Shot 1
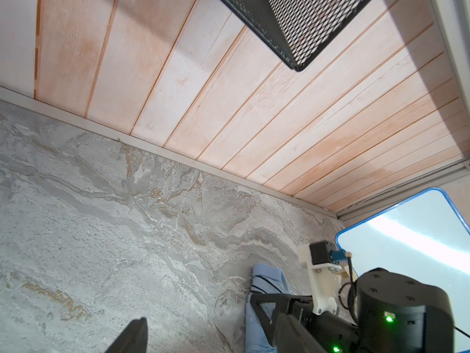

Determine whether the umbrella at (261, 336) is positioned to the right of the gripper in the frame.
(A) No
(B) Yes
B
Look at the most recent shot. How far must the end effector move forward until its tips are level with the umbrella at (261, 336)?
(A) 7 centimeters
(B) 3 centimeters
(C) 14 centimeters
C
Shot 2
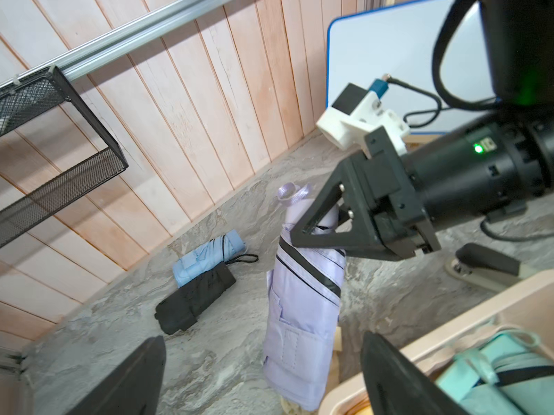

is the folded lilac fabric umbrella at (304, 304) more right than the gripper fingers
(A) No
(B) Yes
B
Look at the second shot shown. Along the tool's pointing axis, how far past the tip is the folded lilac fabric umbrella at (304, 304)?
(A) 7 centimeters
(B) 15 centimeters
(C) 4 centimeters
A
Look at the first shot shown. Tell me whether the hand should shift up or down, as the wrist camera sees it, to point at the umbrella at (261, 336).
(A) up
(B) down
B
